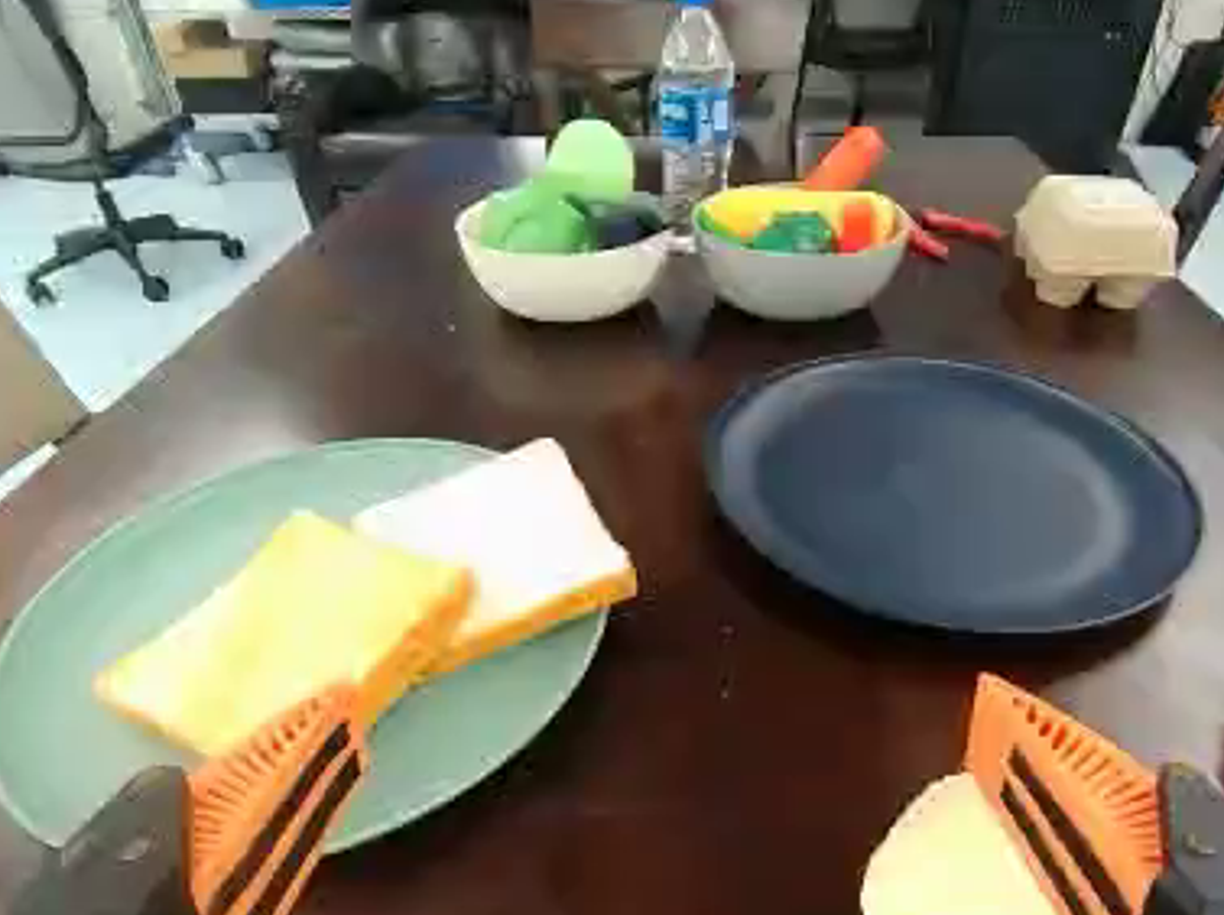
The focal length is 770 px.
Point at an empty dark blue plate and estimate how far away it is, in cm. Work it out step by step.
Pixel: (952, 494)
Edge pixels: (709, 434), (1193, 559)
Size in the image = sqrt((1193 - 709)^2 + (559 - 434)^2) = 500 px
True size: about 25.0 cm
Distance from the camera = focal length * true size / size in the image = 770 * 25.0 / 500 = 38.5 cm
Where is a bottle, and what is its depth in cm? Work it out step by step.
Pixel: (699, 102)
Edge pixels: (650, 108), (732, 108)
Size in the image = 732 - 650 = 82 px
True size: about 6.8 cm
Distance from the camera = focal length * true size / size in the image = 770 * 6.8 / 82 = 63.9 cm
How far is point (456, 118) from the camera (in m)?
2.247
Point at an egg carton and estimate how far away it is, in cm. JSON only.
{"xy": [1092, 238], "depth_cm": 57.8}
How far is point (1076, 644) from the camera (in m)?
0.344
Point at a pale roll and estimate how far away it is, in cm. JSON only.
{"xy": [978, 900], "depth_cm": 21.0}
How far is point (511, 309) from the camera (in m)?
0.590
